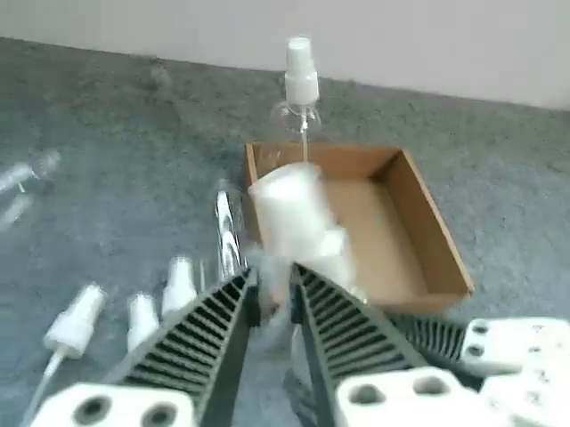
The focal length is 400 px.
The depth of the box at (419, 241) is thirty-five centimetres.
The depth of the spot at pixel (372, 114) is forty-five centimetres.
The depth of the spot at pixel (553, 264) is thirty-seven centimetres.
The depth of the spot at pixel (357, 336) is nine centimetres.
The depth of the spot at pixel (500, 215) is thirty-nine centimetres.
